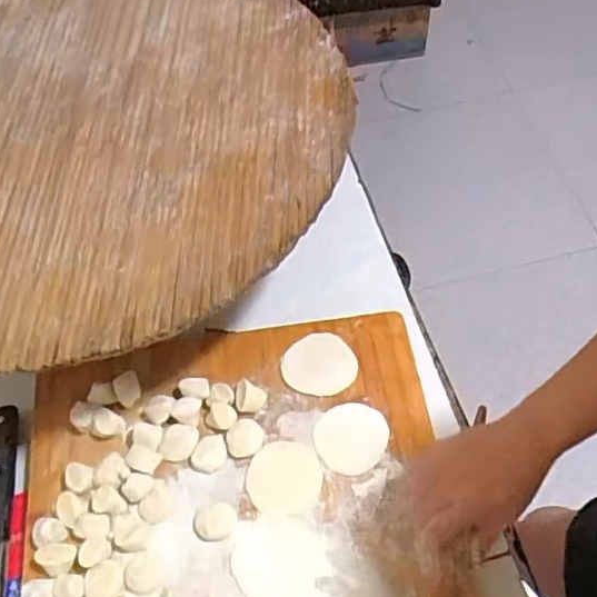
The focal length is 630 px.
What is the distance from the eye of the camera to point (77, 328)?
497 millimetres

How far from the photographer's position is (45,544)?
20.50 inches

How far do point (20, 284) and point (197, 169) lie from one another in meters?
0.18

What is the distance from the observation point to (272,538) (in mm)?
531

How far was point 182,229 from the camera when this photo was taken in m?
0.54

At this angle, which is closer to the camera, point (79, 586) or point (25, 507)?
point (79, 586)

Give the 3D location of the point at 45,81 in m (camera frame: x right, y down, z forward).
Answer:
(-0.245, -0.207, 0.656)

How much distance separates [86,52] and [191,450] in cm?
42.7

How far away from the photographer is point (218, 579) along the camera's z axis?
20.20 inches

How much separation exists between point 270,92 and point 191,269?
0.749 ft

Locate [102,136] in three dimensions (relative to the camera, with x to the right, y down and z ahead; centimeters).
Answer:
(-18.0, -14.7, 61.7)

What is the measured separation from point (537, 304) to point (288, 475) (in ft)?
3.82

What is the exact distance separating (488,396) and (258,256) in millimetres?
1103

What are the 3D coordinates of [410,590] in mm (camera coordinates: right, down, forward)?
(94, 244, 500)

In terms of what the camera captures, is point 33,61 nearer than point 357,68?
Yes

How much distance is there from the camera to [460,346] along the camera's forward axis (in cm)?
153.3

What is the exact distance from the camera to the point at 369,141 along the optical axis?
1.99m

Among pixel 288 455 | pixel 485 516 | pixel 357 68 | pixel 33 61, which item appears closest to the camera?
pixel 485 516

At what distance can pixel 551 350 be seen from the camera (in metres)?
1.51

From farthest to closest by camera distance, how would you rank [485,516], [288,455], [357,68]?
[357,68]
[288,455]
[485,516]

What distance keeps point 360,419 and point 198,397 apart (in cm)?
15.4

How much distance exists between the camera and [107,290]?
517 mm

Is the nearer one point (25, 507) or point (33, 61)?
point (25, 507)
